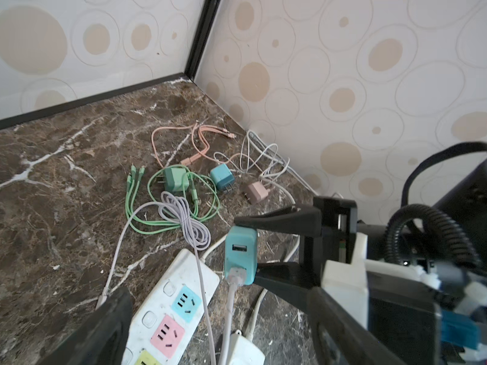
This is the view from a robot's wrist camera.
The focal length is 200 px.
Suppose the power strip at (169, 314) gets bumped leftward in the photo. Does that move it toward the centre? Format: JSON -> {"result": "no"}
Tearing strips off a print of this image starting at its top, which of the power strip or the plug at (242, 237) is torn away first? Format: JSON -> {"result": "the plug"}
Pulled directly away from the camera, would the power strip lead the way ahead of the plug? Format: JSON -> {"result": "yes"}
